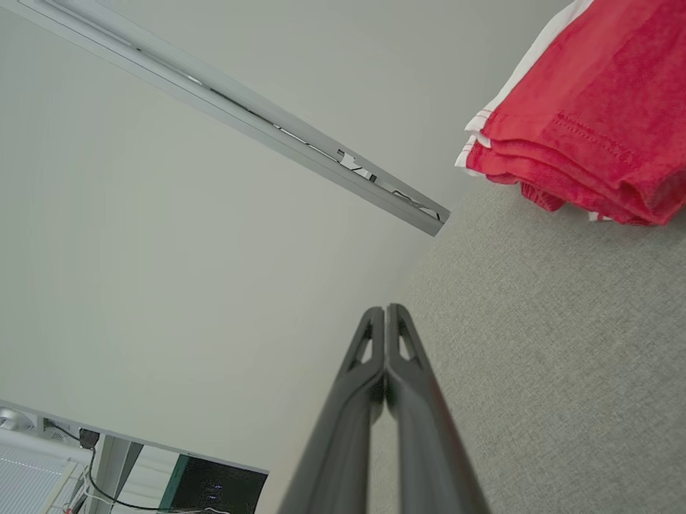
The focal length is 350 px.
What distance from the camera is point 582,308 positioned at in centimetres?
19.2

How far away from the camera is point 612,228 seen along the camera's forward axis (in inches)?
7.74

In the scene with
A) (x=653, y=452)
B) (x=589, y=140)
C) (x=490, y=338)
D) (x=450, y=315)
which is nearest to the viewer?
(x=653, y=452)

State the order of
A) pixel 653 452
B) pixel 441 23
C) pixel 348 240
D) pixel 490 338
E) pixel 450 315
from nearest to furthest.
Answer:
1. pixel 653 452
2. pixel 490 338
3. pixel 450 315
4. pixel 441 23
5. pixel 348 240

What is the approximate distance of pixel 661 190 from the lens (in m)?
0.15

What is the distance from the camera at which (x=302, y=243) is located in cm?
74.9

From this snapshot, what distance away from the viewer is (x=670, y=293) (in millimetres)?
149

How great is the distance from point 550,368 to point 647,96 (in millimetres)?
152

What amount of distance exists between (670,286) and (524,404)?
0.10 m

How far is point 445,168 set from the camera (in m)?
0.66

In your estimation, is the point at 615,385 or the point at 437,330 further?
the point at 437,330

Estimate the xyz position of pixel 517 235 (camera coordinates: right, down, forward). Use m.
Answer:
(0.149, -0.018, 0.290)

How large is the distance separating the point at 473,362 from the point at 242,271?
610mm

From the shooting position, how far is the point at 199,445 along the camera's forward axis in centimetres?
105.6

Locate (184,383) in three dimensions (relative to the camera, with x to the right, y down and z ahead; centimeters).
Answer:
(-40.0, 32.2, 93.9)

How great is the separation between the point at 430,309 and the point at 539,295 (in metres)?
0.16

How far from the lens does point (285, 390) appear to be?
94.6 cm

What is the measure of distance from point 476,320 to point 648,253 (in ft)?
0.46

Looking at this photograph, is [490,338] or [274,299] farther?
[274,299]

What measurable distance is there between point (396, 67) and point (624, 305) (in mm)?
544

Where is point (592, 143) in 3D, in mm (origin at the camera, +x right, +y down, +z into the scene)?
(124, -57, 164)

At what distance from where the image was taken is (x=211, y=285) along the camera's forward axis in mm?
801

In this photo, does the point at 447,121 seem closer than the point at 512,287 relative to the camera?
No
